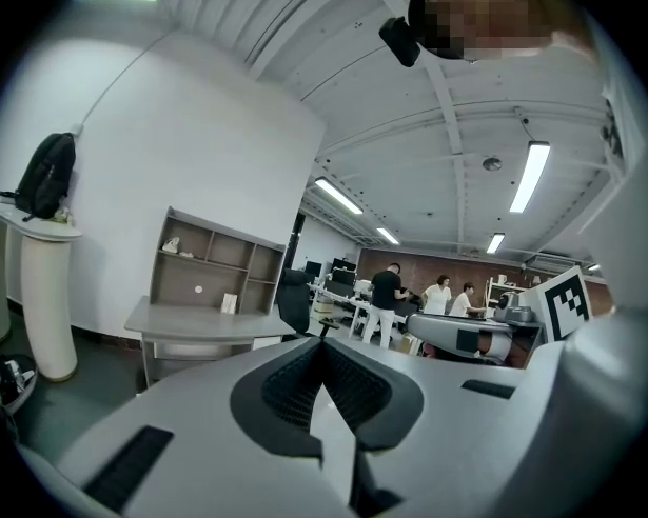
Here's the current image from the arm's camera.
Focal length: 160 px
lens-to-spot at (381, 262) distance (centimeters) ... 581
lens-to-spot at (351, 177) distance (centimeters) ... 271
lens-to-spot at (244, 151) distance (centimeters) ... 105
